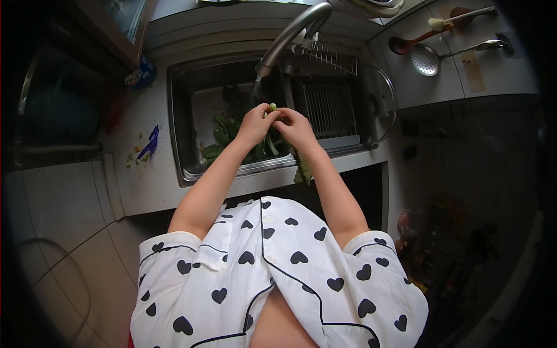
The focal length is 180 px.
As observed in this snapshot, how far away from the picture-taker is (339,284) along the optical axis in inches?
7.16

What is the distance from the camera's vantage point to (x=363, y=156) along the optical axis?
2.058 ft

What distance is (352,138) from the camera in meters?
0.66

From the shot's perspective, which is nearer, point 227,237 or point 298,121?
point 227,237

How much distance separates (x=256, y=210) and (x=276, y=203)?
0.04 metres

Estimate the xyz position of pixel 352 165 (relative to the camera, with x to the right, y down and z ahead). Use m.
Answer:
(0.287, -0.015, 0.613)

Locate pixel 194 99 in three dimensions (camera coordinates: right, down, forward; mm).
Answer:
(-335, -292, 651)

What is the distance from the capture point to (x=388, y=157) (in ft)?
2.17

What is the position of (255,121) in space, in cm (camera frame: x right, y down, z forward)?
(-4.0, -10.1, 36.8)

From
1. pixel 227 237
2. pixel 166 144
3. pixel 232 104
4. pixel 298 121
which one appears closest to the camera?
pixel 227 237

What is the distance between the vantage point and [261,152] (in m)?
0.68

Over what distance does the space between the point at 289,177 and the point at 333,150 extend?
0.683 ft

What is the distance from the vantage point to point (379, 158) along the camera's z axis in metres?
0.64

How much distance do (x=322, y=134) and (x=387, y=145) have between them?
0.30 meters

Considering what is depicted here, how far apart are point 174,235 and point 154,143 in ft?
1.17

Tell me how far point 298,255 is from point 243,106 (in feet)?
2.09

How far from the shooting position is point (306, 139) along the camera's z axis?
1.216ft

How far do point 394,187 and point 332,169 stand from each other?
554 millimetres

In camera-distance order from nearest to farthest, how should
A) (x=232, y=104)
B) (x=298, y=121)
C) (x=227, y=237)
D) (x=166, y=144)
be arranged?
1. (x=227, y=237)
2. (x=298, y=121)
3. (x=166, y=144)
4. (x=232, y=104)

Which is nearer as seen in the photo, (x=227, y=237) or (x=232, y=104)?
(x=227, y=237)

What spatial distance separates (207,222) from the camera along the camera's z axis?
0.999 feet

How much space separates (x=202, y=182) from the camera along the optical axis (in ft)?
1.03
